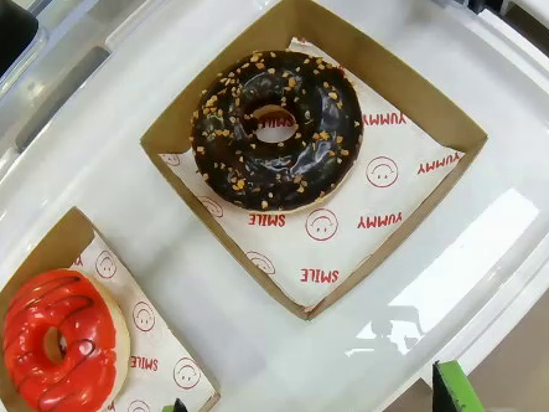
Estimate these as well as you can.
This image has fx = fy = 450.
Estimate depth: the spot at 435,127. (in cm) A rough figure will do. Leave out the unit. 24
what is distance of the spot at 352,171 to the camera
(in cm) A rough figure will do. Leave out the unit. 25
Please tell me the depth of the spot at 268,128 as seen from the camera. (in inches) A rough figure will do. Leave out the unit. 10
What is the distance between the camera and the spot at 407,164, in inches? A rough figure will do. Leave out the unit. 9
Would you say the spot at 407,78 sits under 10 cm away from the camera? no
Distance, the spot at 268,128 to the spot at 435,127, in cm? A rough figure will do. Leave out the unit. 9
